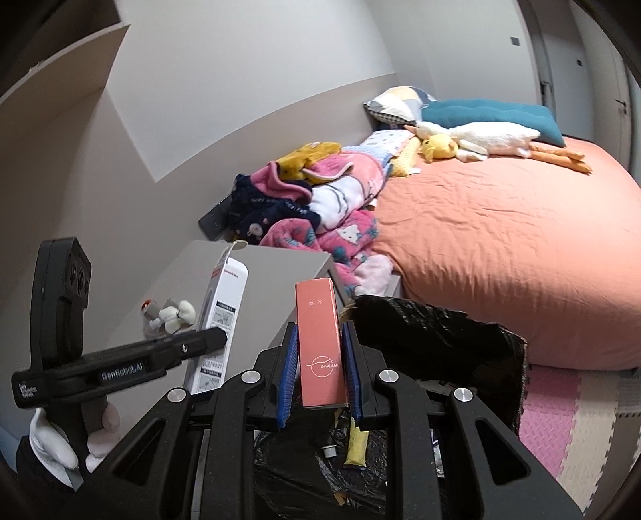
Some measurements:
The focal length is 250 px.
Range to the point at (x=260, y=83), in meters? 0.741 meters
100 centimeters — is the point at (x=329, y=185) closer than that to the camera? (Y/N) Y
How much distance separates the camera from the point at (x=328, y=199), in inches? 29.2 inches
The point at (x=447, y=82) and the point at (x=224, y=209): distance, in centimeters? 251.7 centimeters
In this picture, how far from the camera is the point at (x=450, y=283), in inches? 25.9 inches
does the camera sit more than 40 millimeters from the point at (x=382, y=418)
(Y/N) Y
